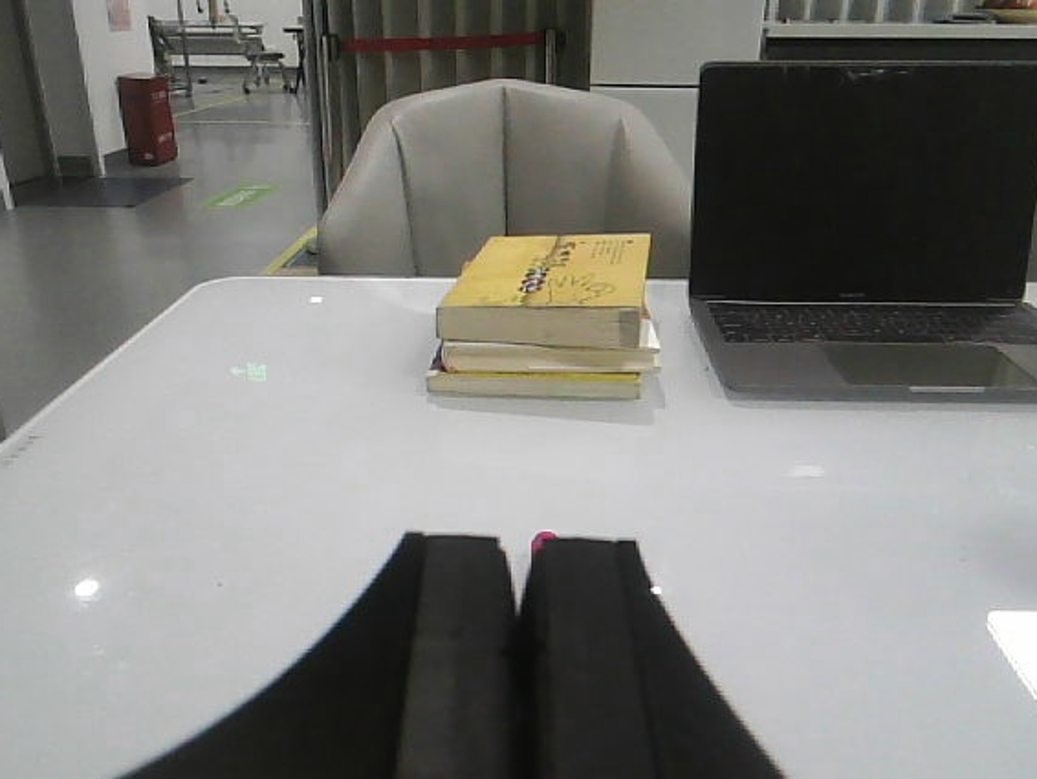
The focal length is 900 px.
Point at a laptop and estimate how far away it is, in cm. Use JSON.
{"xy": [865, 191], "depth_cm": 79.6}
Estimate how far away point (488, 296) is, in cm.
65.0
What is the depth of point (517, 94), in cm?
118.1
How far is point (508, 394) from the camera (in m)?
0.640
